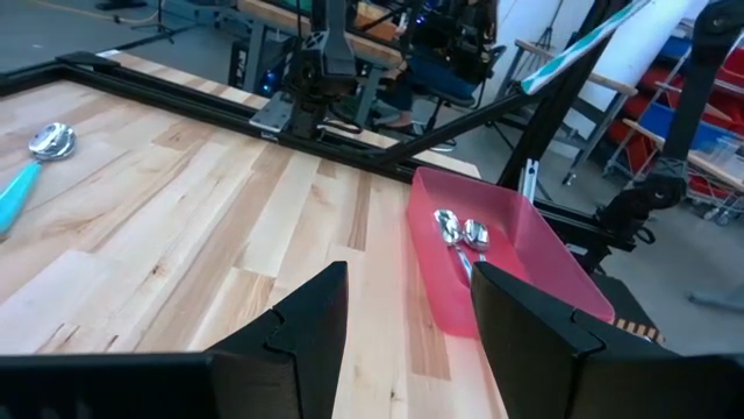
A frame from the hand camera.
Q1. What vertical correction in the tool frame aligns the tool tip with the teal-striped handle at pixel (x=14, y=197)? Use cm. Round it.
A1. The gripper should go 5 centimeters down.

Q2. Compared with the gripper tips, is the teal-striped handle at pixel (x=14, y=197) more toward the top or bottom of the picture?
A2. The teal-striped handle at pixel (x=14, y=197) is nearer the top of the picture than the gripper tips.

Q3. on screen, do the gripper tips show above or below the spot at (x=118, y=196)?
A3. In the image, the gripper tips are below the spot at (x=118, y=196).

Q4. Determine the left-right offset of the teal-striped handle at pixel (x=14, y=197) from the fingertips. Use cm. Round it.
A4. Maybe 33 centimeters to the left.

